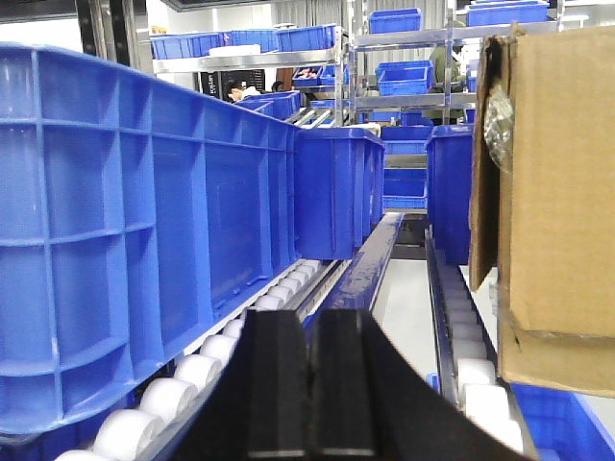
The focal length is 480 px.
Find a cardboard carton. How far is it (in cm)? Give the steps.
Pixel: (562, 191)
Edge pixels: (541, 34), (541, 385)
Size in the image = 385 - 34 = 351 px
Real size ≈ 19.0 cm
Depth = focal length × real size / size in the image = 480 × 19.0 / 351 = 26.0 cm
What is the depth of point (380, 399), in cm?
7.7
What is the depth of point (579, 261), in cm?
25.0
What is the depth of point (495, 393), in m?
0.280
